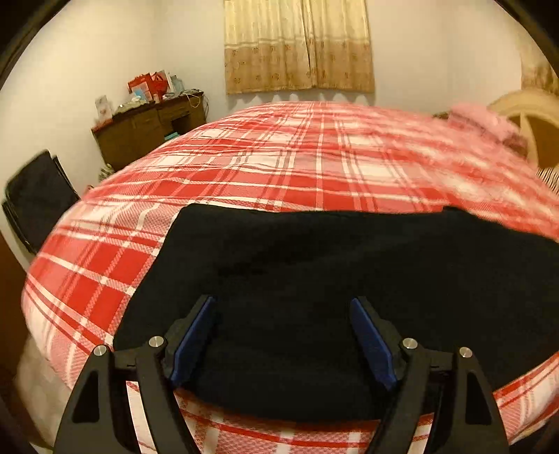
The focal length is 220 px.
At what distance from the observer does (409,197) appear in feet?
0.683

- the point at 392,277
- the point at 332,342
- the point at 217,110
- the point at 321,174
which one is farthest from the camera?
the point at 217,110

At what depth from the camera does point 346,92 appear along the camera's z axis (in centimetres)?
173.3

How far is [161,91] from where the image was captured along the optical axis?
1.586 m

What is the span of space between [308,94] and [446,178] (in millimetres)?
2123

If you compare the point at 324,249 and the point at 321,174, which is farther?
the point at 321,174

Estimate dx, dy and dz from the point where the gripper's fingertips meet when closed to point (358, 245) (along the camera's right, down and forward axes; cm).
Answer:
(5.3, -3.1, 0.9)

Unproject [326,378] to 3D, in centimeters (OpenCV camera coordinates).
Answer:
(2.0, 6.1, 7.9)

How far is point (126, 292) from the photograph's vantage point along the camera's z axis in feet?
0.403

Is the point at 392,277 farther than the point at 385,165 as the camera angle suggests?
No

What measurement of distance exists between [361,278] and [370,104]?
234.6cm

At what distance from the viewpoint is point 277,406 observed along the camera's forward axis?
70mm

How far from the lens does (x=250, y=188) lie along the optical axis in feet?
0.738

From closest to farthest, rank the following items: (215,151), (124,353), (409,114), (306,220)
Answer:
(124,353) → (306,220) → (215,151) → (409,114)

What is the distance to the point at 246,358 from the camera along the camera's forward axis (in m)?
0.088

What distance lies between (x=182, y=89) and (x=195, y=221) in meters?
2.660

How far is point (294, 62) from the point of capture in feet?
5.096

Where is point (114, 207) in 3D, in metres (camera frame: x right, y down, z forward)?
(-0.197, -0.040, 0.194)

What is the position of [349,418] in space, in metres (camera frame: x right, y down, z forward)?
(0.029, 0.076, 0.065)

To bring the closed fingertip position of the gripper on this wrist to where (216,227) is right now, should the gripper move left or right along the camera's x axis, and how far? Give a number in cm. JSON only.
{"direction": "left", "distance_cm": 4.4}

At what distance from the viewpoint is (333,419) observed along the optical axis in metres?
0.066

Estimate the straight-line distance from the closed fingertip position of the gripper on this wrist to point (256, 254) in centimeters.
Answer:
3.0

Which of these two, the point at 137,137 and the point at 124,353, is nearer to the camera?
the point at 124,353

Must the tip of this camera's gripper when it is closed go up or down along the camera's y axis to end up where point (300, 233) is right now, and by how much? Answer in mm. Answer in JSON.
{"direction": "up", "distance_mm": 40}

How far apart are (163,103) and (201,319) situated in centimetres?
207.0

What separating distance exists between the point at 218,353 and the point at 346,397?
0.203 ft

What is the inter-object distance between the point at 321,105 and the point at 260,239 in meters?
1.055
